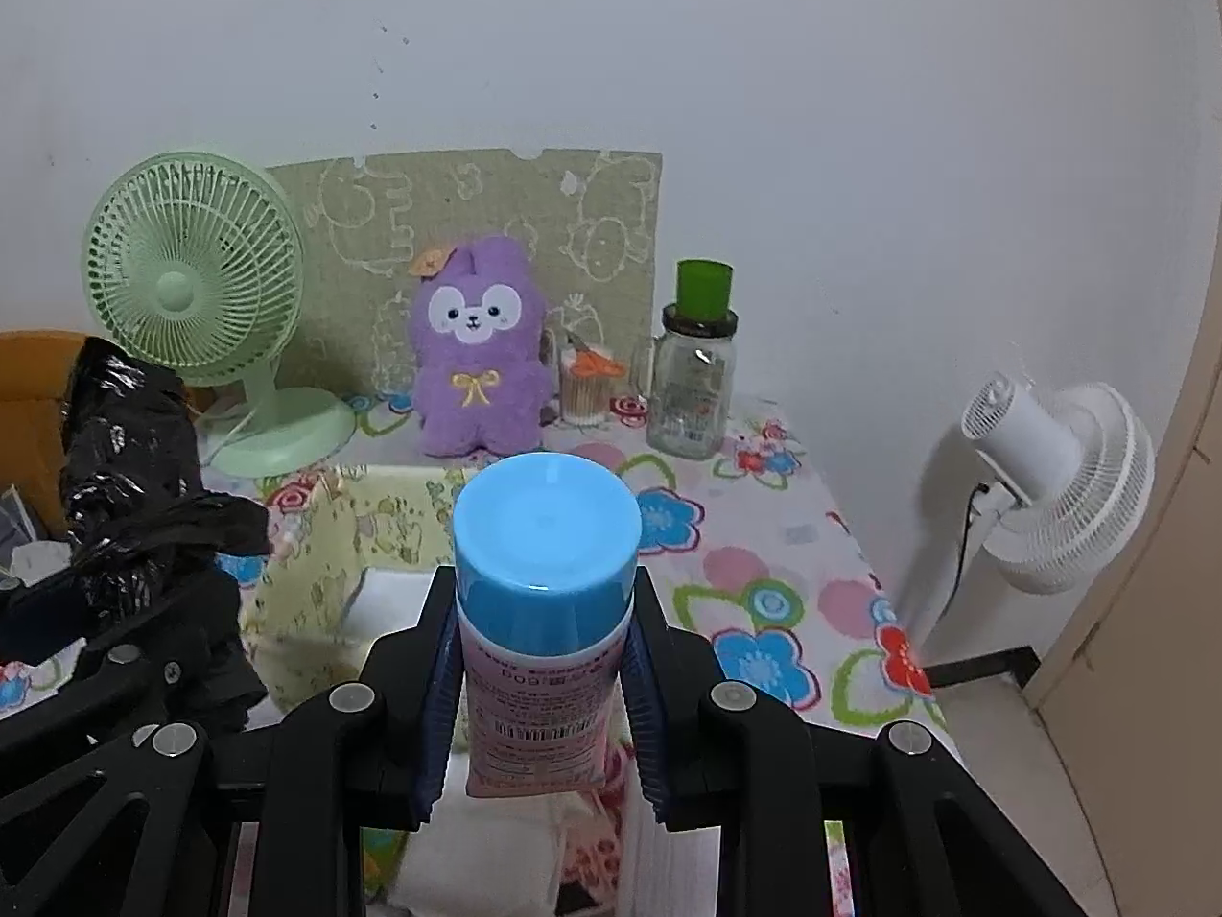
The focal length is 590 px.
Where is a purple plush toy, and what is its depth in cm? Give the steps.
Location: (483, 382)
Edge pixels: (414, 350), (539, 343)
Size in the image = √((539 − 414)² + (350 − 343)²) = 125 px
True size ≈ 12.4 cm
Distance = focal length × true size / size in the image = 590 × 12.4 / 125 = 58.5 cm
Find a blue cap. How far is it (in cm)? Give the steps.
Location: (547, 529)
Edge pixels: (541, 452), (557, 655)
Size in the image = √((557 − 541)² + (655 − 452)²) = 204 px
True size ≈ 3.1 cm
Distance = focal length × true size / size in the image = 590 × 3.1 / 204 = 9.0 cm
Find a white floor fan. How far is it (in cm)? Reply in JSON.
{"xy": [1043, 434], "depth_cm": 50.6}
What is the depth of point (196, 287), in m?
0.41
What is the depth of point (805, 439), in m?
0.72
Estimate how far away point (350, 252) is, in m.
0.62
